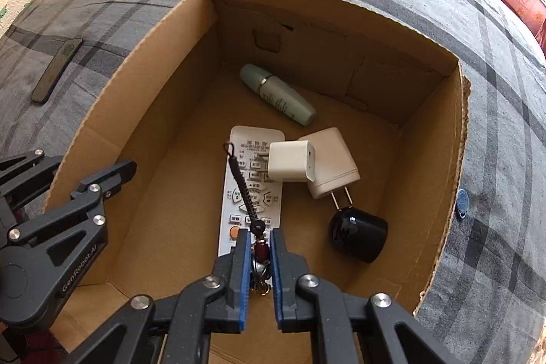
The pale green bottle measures 0.026 m across.
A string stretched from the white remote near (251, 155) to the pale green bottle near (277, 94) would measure 0.066 m.
